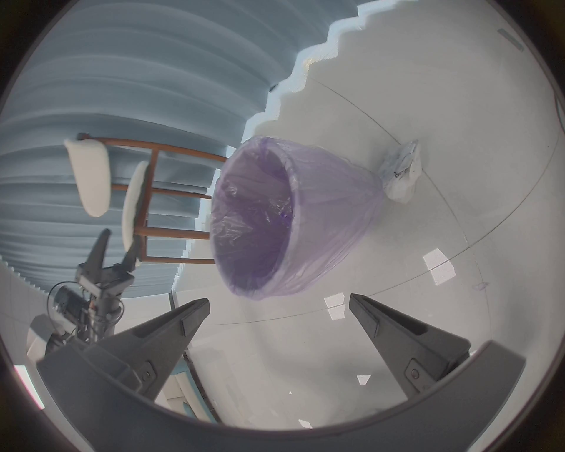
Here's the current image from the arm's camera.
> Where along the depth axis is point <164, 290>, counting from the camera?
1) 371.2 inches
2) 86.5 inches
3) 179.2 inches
2
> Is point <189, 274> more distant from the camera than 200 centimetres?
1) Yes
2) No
2
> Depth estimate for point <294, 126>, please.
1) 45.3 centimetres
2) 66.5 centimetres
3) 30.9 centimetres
1
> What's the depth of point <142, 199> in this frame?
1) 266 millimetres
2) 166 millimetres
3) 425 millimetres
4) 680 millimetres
3
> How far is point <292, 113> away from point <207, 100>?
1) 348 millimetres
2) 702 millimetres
1
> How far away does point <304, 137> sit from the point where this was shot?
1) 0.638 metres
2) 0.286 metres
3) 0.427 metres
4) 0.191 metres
3
